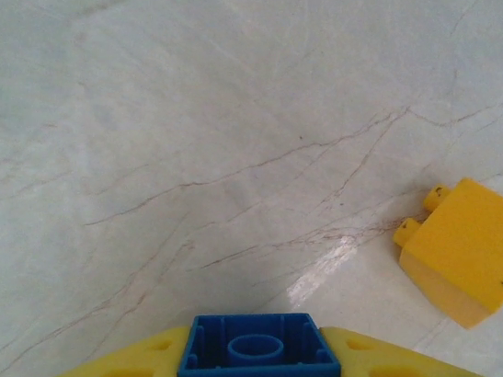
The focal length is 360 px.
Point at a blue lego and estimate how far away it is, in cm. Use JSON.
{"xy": [258, 371], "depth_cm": 6.9}
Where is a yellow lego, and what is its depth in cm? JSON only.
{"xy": [477, 252], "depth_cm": 10.2}
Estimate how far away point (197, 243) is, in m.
0.103
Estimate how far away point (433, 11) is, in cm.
12.0
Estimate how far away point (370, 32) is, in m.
0.114
